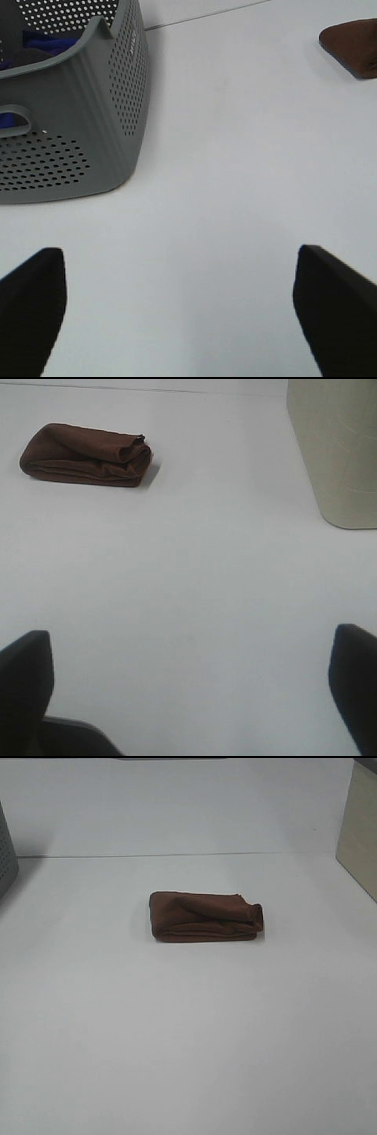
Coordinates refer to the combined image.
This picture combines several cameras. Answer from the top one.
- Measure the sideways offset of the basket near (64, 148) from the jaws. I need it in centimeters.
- Left: 11.0 cm
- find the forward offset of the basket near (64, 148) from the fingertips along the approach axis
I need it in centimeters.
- 26.7 cm
